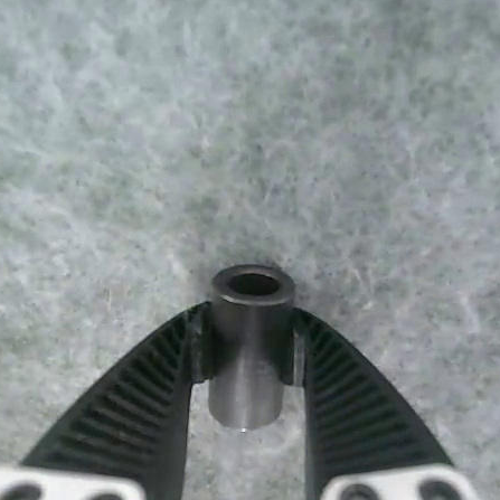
Input: Tell me how wide the short dark metal sleeve at (247,355) is.
Output: 0.7 inches
Input: What is the real-world size of the short dark metal sleeve at (247,355) at its longest?
a. 1.5 inches
b. 3.0 inches
Output: a. 1.5 inches
